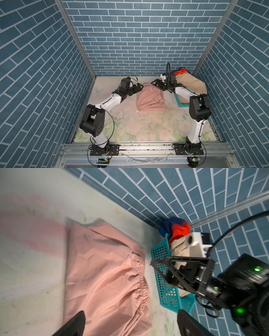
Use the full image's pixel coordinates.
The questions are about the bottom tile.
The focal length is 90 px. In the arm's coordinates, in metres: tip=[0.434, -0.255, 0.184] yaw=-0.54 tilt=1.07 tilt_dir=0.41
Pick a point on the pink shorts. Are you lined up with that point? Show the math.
Pink shorts: at (104, 269)
Going straight down, the gripper lands at: (73, 303)
Offset right in the image ≈ 0.068 m
Offset up in the image ≈ 0.078 m
Image right, in the arm's axes = (cos(yaw), sin(yaw)) = (cos(-0.54), sin(-0.54)) = (0.858, -0.514)
Image up, in the arm's axes = (-sin(yaw), cos(yaw)) = (0.514, 0.858)
Move = offset right × image right + offset up × image up = 0.068 × (0.858, -0.514) + 0.078 × (0.514, 0.858) = (0.098, 0.032) m
Target = tip + move = (0.434, -0.255) + (0.098, 0.032) = (0.532, -0.223) m
Distance to move = √(0.098² + 0.032²) = 0.103 m
Lined up (within 0.02 m)? 0.103 ≥ 0.02, so no
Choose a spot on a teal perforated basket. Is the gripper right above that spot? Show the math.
Teal perforated basket: at (167, 292)
Going straight down, the gripper lands at: (73, 303)
Offset right in the image ≈ 0.371 m
Offset up in the image ≈ 0.017 m
Image right, in the arm's axes = (cos(yaw), sin(yaw)) = (cos(-0.54), sin(-0.54)) = (0.858, -0.514)
Image up, in the arm's axes = (-sin(yaw), cos(yaw)) = (0.514, 0.858)
Move = offset right × image right + offset up × image up = 0.371 × (0.858, -0.514) + 0.017 × (0.514, 0.858) = (0.327, -0.176) m
Target = tip + move = (0.434, -0.255) + (0.327, -0.176) = (0.761, -0.431) m
Distance to move = √(0.327² + (-0.176)²) = 0.371 m
Lined up (within 0.02 m)? 0.371 ≥ 0.02, so no
